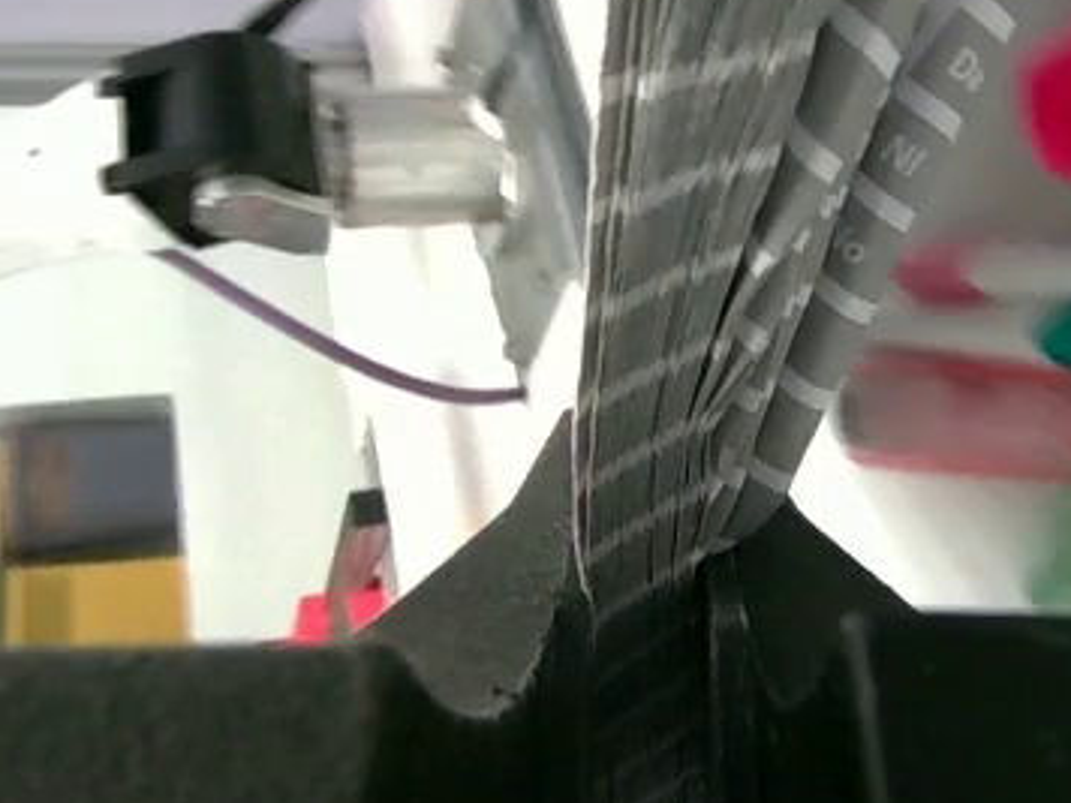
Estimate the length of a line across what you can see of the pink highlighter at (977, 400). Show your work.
True span ≈ 2.5 cm
Opposite edges: (971, 473), (981, 359)
Apparent span = √((981 - 971)² + (473 - 359)²) = 114 px
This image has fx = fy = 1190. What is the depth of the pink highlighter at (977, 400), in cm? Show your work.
Depth = focal length · true span / apparent span = 1190 · 2.5 / 114 = 26.1 cm
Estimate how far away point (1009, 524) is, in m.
0.258
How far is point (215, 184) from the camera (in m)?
0.473
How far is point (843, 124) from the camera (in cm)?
7.9
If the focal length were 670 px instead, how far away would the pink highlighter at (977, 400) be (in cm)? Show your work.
Depth = focal length · true span / apparent span = 670 · 2.5 / 114 = 14.7 cm
